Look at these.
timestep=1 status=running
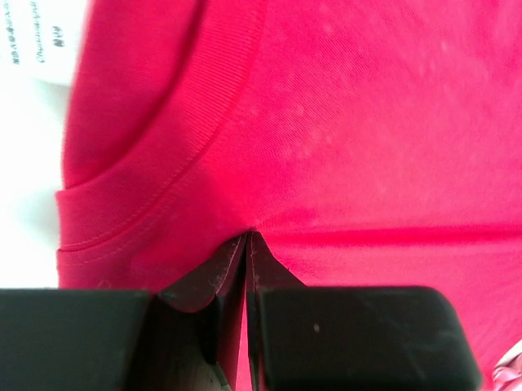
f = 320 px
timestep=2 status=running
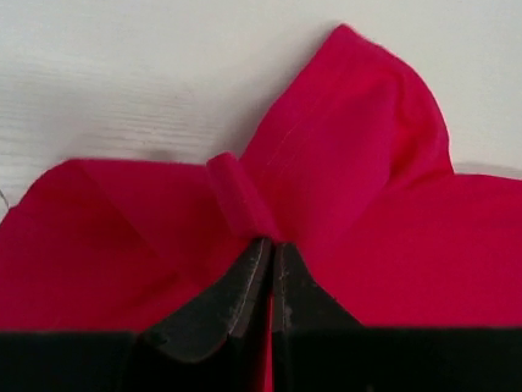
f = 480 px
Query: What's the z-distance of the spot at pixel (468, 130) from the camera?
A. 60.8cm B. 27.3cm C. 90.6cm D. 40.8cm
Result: B.
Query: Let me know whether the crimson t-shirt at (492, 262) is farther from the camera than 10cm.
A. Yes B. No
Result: A.
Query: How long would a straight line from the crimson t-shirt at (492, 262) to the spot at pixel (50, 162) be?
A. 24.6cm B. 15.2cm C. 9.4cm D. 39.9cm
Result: A.
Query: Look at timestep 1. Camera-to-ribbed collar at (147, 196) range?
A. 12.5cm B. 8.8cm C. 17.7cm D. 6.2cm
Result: A.
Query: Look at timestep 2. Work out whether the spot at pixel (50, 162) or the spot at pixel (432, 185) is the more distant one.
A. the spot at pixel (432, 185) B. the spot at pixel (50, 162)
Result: A.
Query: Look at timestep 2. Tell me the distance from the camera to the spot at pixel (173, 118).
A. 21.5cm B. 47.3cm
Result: A.
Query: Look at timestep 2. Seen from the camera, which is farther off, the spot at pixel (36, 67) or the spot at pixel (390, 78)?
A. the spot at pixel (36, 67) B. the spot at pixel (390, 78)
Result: B.
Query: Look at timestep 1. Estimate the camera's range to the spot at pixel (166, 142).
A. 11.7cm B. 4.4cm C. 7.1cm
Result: A.
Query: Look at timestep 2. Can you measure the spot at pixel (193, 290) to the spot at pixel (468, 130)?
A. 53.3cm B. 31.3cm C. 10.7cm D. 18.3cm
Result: D.
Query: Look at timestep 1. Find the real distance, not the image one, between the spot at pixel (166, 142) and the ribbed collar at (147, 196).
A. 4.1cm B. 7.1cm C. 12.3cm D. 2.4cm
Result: D.
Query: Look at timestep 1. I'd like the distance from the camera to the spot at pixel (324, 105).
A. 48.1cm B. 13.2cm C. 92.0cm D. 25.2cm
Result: B.
